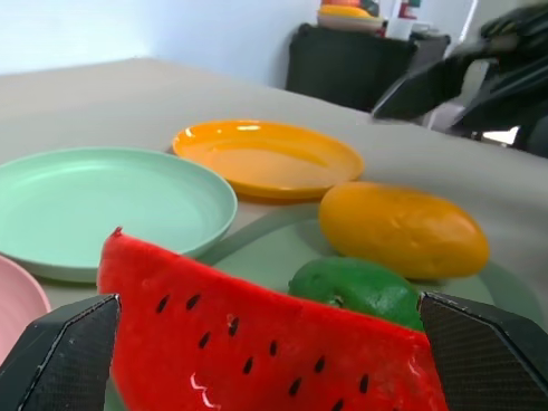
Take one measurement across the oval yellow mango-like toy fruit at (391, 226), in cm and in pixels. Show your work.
Real size ≈ 11.2 cm
Edge pixels: (320, 203), (488, 259)
Size in the image = √((488 − 320)² + (259 − 203)²) = 177 px
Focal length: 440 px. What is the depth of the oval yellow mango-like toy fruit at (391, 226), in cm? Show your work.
Distance = focal length × real size ÷ size in the image = 440 × 11.2 ÷ 177 = 27.8 cm
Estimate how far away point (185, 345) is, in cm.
15.7
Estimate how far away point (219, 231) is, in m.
0.301
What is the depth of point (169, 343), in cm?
15.9
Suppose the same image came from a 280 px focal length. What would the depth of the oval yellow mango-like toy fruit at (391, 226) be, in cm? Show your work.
Distance = focal length × real size ÷ size in the image = 280 × 11.2 ÷ 177 = 17.7 cm
